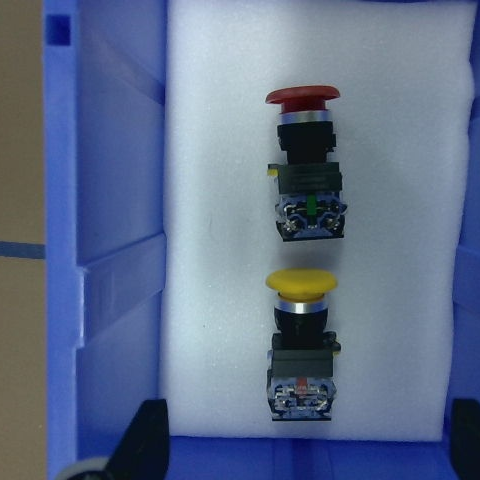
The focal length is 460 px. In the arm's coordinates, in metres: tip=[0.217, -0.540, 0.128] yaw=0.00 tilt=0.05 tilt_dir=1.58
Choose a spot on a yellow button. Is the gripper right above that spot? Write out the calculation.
Yellow button: at (296, 284)
Going straight down, the gripper lands at: (302, 339)
Gap right in the image: about -0.003 m
Gap up in the image: about 0.030 m
Image right, in the arm's axes = (cos(yaw), sin(yaw)) = (cos(0.00), sin(0.00)) = (1.000, 0.000)
Image up, in the arm's axes = (-sin(yaw), cos(yaw)) = (0.000, 1.000)
Move = gap right * image right + gap up * image up = -0.003 * (1.000, 0.000) + 0.030 * (0.000, 1.000) = (-0.003, 0.030) m
Target = tip + move = (0.217, -0.540) + (-0.003, 0.030) = (0.214, -0.510) m
Length of the move = sqrt((-0.003)^2 + 0.030^2) = 0.030 m
Lined up (within 0.02 m)? 0.030 >= 0.02, so no
